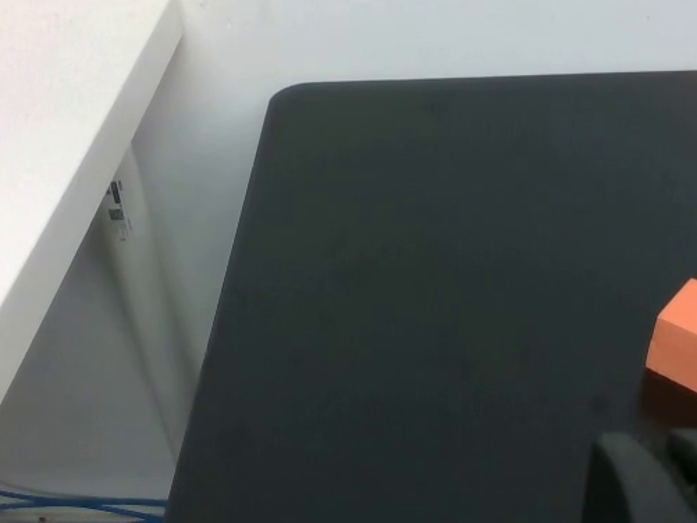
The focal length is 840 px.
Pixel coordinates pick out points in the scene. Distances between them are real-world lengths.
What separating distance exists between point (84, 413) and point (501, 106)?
53.4 centimetres

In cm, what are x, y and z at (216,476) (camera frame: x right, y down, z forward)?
(-5.8, 9.4, 36.7)

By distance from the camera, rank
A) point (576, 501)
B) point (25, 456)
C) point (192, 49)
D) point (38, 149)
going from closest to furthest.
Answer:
point (576, 501) < point (38, 149) < point (192, 49) < point (25, 456)

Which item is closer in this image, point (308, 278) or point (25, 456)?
point (308, 278)

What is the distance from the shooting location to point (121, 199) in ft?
1.93

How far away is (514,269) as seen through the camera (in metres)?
0.46

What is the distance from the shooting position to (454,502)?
351 mm

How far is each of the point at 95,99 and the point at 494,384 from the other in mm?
278

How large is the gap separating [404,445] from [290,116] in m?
0.29

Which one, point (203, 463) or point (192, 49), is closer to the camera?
point (203, 463)

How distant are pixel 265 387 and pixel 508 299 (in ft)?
0.44

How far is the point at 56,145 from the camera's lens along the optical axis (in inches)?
17.93

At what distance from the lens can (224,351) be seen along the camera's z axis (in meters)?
0.42

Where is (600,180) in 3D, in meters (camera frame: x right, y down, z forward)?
(0.151, -0.049, 0.514)

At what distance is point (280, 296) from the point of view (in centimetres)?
45.2

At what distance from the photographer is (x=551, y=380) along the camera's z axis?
397 mm

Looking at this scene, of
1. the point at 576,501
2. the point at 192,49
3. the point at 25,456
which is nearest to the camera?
the point at 576,501

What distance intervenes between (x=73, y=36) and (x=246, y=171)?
0.18m

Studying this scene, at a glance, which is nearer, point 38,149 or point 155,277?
point 38,149

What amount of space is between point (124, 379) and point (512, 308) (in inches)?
19.60

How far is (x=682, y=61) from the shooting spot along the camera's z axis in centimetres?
60.1

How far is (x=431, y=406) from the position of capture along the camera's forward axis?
1.277 ft

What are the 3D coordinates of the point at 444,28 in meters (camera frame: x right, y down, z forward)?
(0.067, -0.162, 0.596)
